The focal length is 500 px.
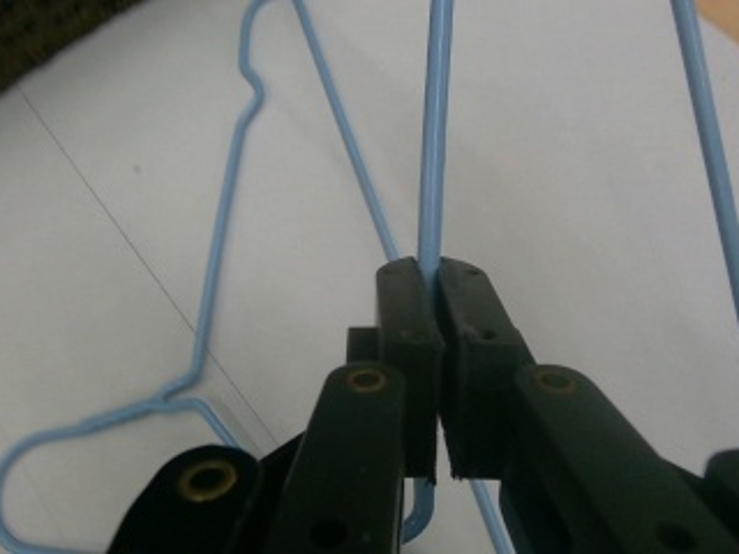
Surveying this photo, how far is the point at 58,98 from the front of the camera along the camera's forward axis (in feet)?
0.881

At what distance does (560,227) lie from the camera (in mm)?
231

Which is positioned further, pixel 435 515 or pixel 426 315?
pixel 435 515

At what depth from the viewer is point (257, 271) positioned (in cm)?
23.6

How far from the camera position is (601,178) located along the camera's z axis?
0.236 m

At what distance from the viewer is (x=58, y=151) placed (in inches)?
10.24

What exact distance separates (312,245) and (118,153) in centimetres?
11.4

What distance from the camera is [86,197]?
0.252m

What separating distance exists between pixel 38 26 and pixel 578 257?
0.953 ft

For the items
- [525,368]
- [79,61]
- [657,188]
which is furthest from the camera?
[79,61]

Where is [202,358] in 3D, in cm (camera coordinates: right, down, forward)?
(-7.5, 3.7, 22.6)

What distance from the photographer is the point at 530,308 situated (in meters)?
0.222

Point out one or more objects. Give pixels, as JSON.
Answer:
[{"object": "lifted hanger", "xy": [430, 139]}, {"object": "flat hanger", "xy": [225, 218]}]

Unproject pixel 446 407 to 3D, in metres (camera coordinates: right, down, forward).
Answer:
(0.013, 0.022, 0.083)

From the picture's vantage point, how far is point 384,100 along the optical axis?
255mm

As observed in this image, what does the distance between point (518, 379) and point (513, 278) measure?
16.1 centimetres

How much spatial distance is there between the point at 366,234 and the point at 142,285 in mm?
108

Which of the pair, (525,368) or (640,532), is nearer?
(640,532)
